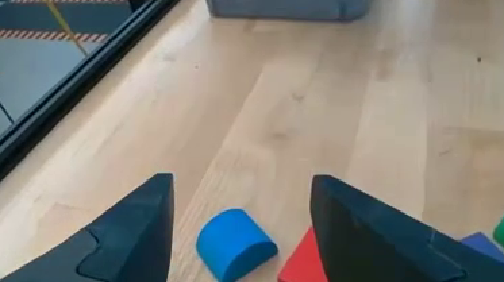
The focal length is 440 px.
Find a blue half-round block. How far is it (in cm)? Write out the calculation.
Location: (234, 243)
Endpoints: (213, 217), (251, 269)
Size in pixels = sqrt((251 - 213)^2 + (269 - 217)^2) = 64 px
Physical size ≈ 3.6 cm
Distance from the camera = focal length * physical size / size in pixels = 440 * 3.6 / 64 = 24.8 cm
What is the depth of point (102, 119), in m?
0.390
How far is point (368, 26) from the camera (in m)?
0.433
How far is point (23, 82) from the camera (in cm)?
229.6
